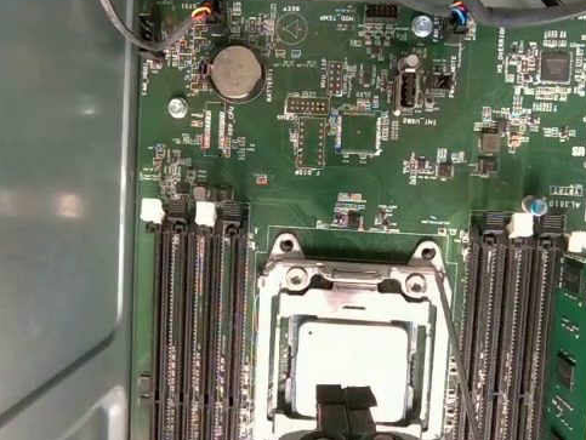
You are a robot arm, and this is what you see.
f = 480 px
(1) does the camera sit more than 30 cm from the flat silver-grey square cpu at (x=352, y=355)
1) Yes 2) No
Solution: 2
(2) The spot at pixel (x=392, y=227) is it farther from camera than the spot at pixel (x=50, y=141)?
1) Yes 2) No
Solution: 1
(3) I want the one farther from the camera, the spot at pixel (x=3, y=165) or the spot at pixel (x=191, y=404).
1) the spot at pixel (x=3, y=165) 2) the spot at pixel (x=191, y=404)
Solution: 2
(4) How far off is the spot at pixel (x=132, y=316) from whoever took this picture?
1) 20 cm 2) 43 cm 3) 4 cm 4) 9 cm
Solution: 1
(5) please estimate depth for the spot at pixel (x=208, y=211)
1) 37 cm 2) 18 cm
Solution: 2
(6) Estimate the distance between the camera and the spot at pixel (x=80, y=386).
1) 17 cm 2) 8 cm
Solution: 1
(7) How far is the spot at pixel (x=80, y=386) to the spot at pixel (x=208, y=211)?
1) 4 cm 2) 7 cm
Solution: 2
